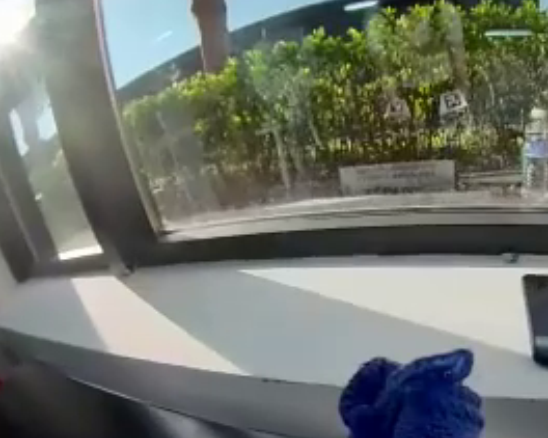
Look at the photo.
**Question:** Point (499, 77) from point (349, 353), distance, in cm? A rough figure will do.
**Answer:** 48

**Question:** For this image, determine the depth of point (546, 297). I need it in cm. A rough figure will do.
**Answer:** 26

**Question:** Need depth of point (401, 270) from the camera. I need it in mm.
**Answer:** 441

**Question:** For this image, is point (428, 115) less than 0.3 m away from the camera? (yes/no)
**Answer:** no

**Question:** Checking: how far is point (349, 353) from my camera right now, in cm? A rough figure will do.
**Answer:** 30

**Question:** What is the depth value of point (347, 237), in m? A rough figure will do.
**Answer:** 0.54

